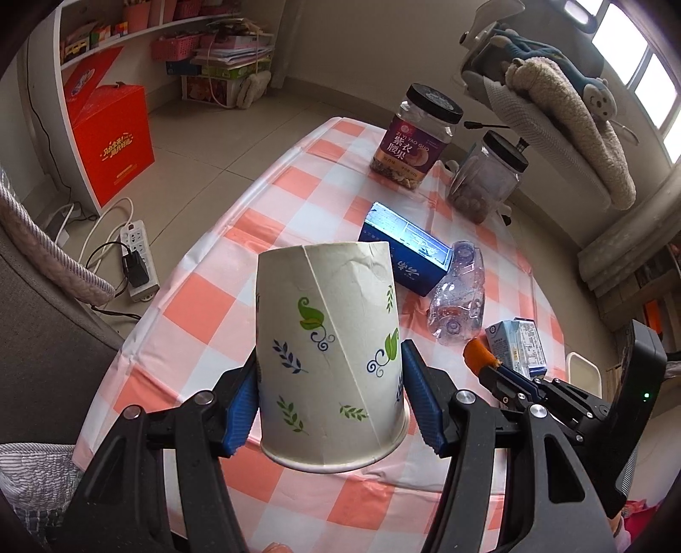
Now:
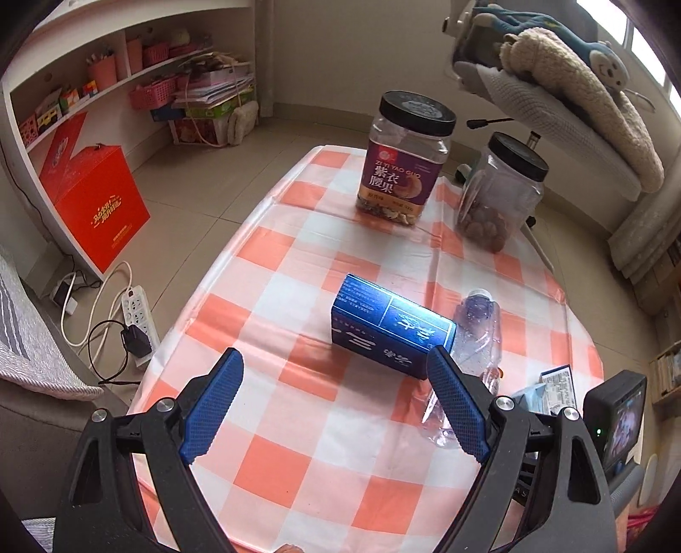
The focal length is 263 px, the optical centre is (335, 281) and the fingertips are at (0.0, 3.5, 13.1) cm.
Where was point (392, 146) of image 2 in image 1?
[412, 123]
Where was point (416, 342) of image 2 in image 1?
[425, 255]
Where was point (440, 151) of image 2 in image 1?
[447, 133]
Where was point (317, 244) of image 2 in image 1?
[339, 187]
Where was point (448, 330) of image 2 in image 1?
[447, 253]
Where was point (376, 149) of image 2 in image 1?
[399, 123]
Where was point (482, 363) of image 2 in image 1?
[468, 295]
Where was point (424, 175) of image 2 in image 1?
[432, 150]
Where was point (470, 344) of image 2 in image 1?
[456, 282]
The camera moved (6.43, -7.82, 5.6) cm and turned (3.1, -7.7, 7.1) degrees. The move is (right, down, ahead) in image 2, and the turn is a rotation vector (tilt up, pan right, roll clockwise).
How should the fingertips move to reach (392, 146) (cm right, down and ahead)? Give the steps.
In image 1: (412, 123)
Lens distortion: too large to triangulate
Estimated depth ≈ 26.6 cm
Right of the camera ≈ 6.5 cm
Down from the camera ≈ -15.5 cm
Offset = (right, down, depth) − fingertips = (6.5, -15.5, 26.6) − (0.0, 3.5, 13.1) = (6.5, -19.0, 13.5) cm
Is that point where the fingertips would close? no
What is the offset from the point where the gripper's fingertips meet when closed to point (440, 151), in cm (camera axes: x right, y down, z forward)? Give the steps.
In image 1: (447, 133)
Lens distortion: too large to triangulate
Estimated depth ≈ 26.0 cm
Right of the camera ≈ 12.2 cm
Down from the camera ≈ -15.2 cm
Offset = (right, down, depth) − fingertips = (12.2, -15.2, 26.0) − (0.0, 3.5, 13.1) = (12.2, -18.7, 12.9) cm
Is that point where the fingertips would close? no
